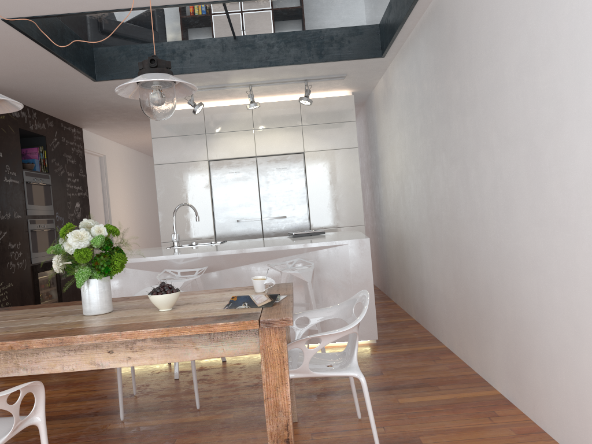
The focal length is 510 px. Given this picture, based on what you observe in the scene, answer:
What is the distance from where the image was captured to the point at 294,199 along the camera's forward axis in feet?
19.8

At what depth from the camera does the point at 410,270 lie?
495 centimetres

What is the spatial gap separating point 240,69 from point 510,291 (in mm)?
3222

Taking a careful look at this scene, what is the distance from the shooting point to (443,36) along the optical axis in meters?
3.39

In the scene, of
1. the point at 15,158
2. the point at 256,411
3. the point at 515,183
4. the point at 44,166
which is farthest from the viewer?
the point at 44,166

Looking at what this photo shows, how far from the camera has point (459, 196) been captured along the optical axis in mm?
3339

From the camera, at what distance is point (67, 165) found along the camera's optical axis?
6.34 metres

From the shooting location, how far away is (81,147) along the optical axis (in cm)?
684

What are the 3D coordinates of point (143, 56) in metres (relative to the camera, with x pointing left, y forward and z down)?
(1.42, 4.75, -1.54)

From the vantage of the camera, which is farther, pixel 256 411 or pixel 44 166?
pixel 44 166

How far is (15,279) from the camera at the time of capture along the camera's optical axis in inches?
195

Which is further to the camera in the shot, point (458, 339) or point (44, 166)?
point (44, 166)

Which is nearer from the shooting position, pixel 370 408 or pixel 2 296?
pixel 370 408

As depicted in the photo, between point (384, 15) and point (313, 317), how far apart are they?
301cm

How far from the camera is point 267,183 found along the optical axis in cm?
601

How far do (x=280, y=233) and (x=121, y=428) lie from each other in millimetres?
3406

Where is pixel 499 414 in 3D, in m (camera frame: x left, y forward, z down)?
(-1.05, 2.63, 0.99)

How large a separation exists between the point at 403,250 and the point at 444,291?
53.2 inches

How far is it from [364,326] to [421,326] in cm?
81

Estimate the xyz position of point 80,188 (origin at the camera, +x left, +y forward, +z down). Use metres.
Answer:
(2.81, 6.67, -0.43)

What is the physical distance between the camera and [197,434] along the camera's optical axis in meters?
2.71

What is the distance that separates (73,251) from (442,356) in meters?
2.63

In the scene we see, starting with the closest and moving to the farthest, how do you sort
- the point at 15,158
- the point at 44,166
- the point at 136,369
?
the point at 136,369 < the point at 15,158 < the point at 44,166
